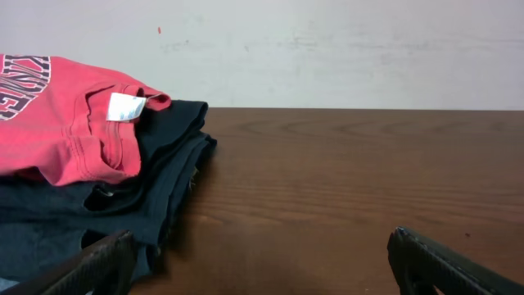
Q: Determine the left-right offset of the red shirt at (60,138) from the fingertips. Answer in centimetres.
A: Just about 15.9 cm to the left.
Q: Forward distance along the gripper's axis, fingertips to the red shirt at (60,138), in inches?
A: Something like 4.6 in.
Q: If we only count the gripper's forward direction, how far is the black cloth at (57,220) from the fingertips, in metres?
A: I'd say 0.087 m.
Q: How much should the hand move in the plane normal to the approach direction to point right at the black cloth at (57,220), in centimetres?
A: Go 16.0 cm to the left and 6.8 cm down.
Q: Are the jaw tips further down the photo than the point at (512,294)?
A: No.
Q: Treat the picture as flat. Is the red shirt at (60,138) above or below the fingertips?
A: The red shirt at (60,138) appears above the fingertips in the picture.
